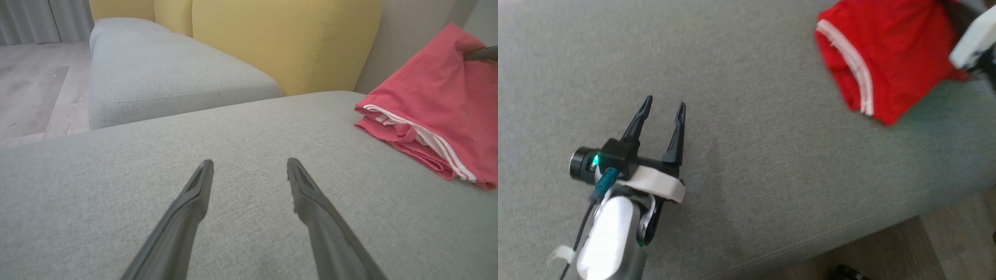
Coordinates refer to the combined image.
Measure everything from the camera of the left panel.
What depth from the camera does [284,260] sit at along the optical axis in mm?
131

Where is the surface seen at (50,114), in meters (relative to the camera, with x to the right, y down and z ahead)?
(-1.049, -0.179, 0.957)

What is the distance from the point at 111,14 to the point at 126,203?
9.100 ft

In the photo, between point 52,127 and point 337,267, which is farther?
point 52,127

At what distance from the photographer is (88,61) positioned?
5.908 feet

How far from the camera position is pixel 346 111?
0.387 meters

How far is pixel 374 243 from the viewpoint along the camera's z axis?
14.9cm

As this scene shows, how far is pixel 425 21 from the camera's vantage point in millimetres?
566

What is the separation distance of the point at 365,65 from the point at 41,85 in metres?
1.955

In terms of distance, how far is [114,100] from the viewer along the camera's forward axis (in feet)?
1.394

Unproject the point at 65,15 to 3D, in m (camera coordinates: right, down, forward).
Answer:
(-2.443, -1.769, 2.364)

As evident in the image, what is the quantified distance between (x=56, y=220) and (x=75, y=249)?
0.116 ft

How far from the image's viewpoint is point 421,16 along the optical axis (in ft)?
1.873

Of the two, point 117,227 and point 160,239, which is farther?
point 117,227

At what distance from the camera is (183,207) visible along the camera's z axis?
0.075 m

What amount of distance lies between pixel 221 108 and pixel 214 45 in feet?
3.033

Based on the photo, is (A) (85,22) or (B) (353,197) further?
(A) (85,22)
